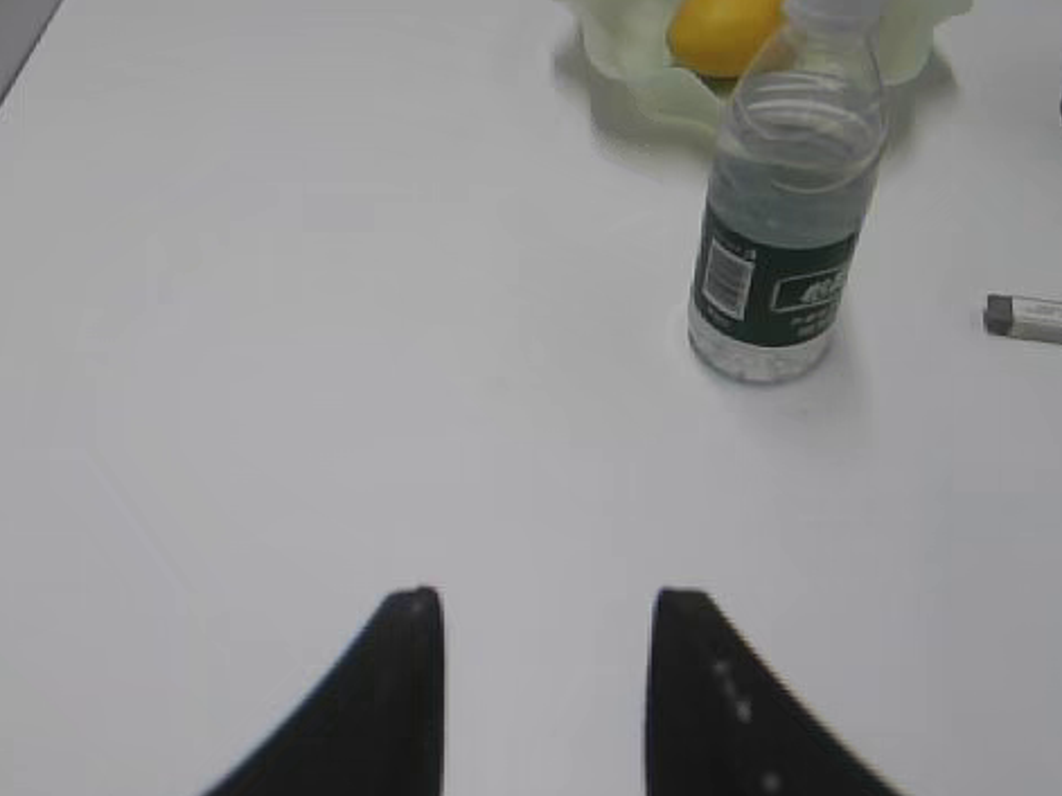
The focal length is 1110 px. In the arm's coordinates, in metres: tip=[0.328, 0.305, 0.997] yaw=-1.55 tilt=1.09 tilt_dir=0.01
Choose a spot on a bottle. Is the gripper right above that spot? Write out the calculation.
Bottle: at (788, 210)
Where the gripper would land: below the image
Error right in the image ≈ 0.092 m
Error up in the image ≈ 0.246 m
Image right, in the arm's axes = (cos(yaw), sin(yaw)) = (cos(-1.55), sin(-1.55)) = (0.021, -1.000)
Image up, in the arm's axes = (-sin(yaw), cos(yaw)) = (1.000, 0.021)
Move = error right · image right + error up · image up = 0.092 · (0.021, -1.000) + 0.246 · (1.000, 0.021) = (0.248, -0.087) m
Target = tip + move = (0.328, 0.305) + (0.248, -0.087) = (0.576, 0.218) m
Distance to move = √(0.248² + (-0.087)²) = 0.263 m
Lined up (within 0.02 m)? 0.263 ≥ 0.02, so no
